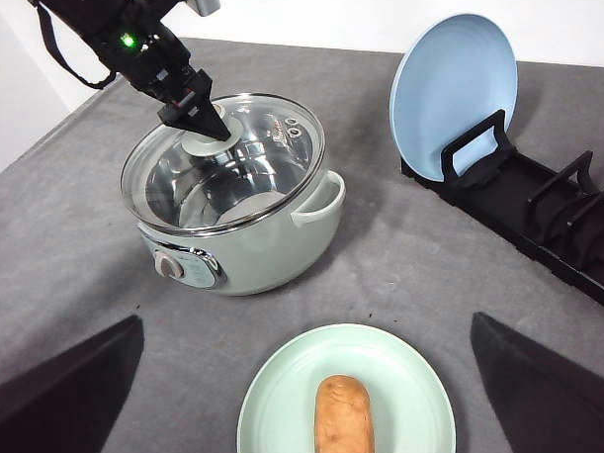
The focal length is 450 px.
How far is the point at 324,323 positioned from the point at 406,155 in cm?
22.5

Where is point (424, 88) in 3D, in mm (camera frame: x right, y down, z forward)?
(150, -169, 546)

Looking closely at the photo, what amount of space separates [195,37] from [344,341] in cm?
87.5

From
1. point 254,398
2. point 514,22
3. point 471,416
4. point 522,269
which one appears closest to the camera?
point 471,416

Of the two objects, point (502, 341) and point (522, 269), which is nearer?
point (502, 341)

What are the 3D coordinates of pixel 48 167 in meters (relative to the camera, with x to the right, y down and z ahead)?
(-0.467, -0.109, 0.835)

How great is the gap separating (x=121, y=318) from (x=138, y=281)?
0.057 meters

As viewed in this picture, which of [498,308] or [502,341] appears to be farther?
[498,308]

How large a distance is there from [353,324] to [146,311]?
0.271m

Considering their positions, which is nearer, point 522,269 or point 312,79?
point 522,269

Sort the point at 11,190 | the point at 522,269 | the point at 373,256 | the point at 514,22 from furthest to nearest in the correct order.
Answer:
1. the point at 11,190
2. the point at 514,22
3. the point at 373,256
4. the point at 522,269

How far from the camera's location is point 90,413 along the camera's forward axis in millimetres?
90

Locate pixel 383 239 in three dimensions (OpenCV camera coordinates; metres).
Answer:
(0.103, 0.017, 0.568)

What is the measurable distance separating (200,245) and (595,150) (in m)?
0.521

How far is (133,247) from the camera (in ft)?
2.145

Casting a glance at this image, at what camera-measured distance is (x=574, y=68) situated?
700mm

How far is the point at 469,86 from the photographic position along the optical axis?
22.64 inches

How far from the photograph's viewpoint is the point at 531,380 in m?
0.089

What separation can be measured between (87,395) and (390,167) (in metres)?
0.598

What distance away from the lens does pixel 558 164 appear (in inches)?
23.05

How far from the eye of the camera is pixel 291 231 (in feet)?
1.569

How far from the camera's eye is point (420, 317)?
0.492 meters

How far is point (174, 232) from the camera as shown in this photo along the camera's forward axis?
0.473 metres
